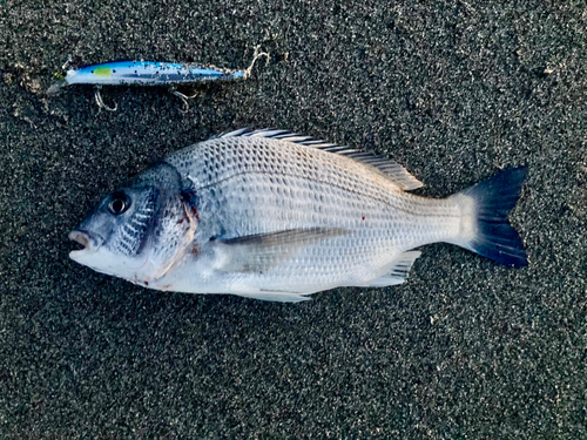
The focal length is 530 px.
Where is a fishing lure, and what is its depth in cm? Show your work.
Pixel: (148, 76)
Edges: (47, 90), (268, 55)
Size in the image = √((268 - 47)² + (90 - 55)²) = 224 px
Actual size ≈ 15.8 cm
Distance from the camera = focal length × actual size / size in the image = 530 × 15.8 / 224 = 37.4 cm
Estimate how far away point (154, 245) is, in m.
0.329
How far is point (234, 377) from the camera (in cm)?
39.4
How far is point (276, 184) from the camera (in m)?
0.340
